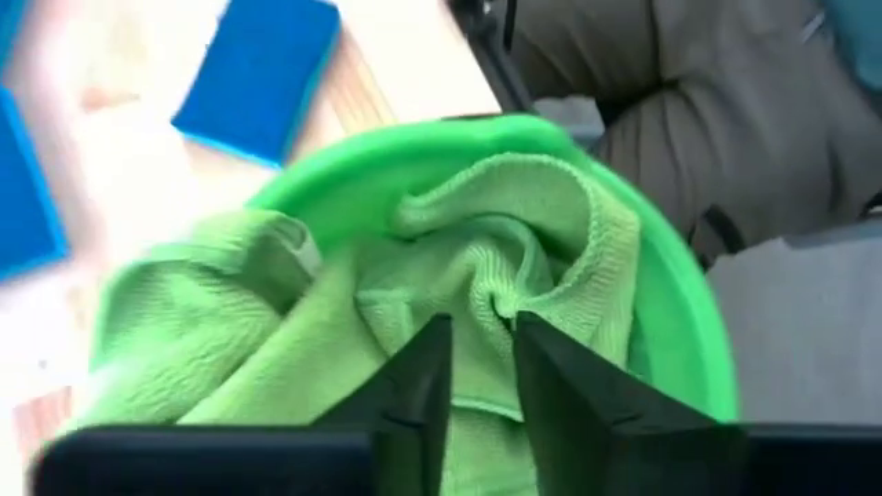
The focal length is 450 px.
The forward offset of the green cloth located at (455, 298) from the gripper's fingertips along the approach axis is 4.4 cm.
